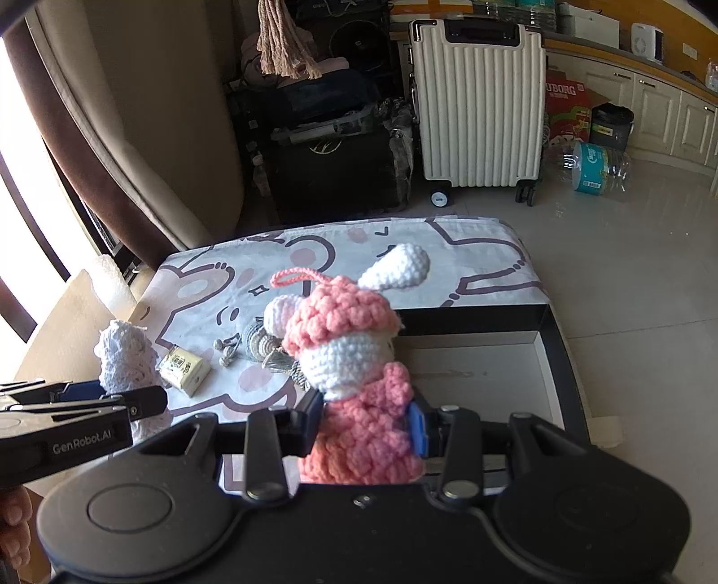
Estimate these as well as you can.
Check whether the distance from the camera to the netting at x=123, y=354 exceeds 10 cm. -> yep
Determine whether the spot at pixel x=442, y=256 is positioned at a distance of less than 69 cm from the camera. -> yep
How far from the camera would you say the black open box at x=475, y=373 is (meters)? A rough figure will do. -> It's 0.36 m away.
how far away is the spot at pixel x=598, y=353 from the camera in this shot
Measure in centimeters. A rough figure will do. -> 53 cm from the camera.
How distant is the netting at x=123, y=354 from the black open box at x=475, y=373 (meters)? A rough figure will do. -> The distance is about 0.34 m.
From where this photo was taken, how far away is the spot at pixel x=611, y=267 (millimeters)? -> The spot at pixel x=611, y=267 sits about 666 mm away.
